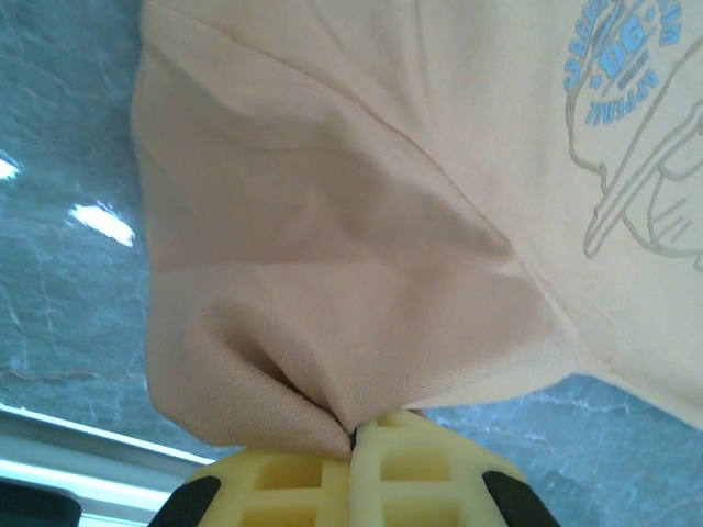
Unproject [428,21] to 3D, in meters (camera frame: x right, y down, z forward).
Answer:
(0.022, -0.066, 0.116)

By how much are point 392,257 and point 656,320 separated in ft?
0.50

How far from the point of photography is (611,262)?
176 millimetres

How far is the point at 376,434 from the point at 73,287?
101 millimetres

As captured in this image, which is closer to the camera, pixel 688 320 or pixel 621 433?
pixel 688 320

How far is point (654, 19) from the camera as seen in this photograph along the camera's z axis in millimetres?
133

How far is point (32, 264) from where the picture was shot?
118mm

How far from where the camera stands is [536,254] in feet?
0.54

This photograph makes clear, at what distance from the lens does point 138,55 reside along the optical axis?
4.15 inches

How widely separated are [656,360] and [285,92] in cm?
21.7

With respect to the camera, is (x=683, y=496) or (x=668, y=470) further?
(x=683, y=496)

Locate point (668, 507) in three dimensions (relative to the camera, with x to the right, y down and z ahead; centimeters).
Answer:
(23.3, 17.6, 31.0)

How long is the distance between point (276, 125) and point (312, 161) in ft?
0.04

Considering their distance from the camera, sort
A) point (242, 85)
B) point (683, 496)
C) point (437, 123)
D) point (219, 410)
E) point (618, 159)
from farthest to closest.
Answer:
point (683, 496) → point (618, 159) → point (437, 123) → point (242, 85) → point (219, 410)

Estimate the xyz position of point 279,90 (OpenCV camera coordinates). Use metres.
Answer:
(-0.017, -0.045, 0.112)

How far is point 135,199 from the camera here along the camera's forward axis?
11.9 centimetres

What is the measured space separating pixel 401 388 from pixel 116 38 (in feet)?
0.34

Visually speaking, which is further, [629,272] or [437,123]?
[629,272]

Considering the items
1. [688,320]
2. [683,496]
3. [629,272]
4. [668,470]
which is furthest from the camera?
[683,496]

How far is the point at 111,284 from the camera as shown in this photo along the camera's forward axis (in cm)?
12.7

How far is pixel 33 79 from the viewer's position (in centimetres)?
10.1

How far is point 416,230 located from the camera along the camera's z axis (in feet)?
0.43

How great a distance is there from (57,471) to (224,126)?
0.13 meters
